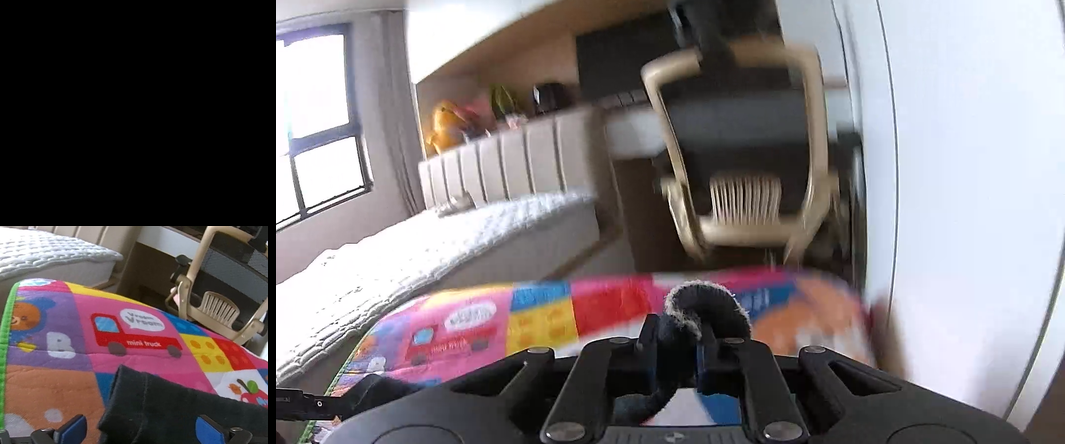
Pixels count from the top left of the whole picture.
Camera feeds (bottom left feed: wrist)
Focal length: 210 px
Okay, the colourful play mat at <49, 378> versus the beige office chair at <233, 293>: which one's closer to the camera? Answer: the colourful play mat
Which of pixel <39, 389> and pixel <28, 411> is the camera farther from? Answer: pixel <39, 389>
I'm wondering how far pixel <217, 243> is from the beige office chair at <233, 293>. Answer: 258 millimeters
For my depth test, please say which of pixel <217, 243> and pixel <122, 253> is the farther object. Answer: pixel <122, 253>
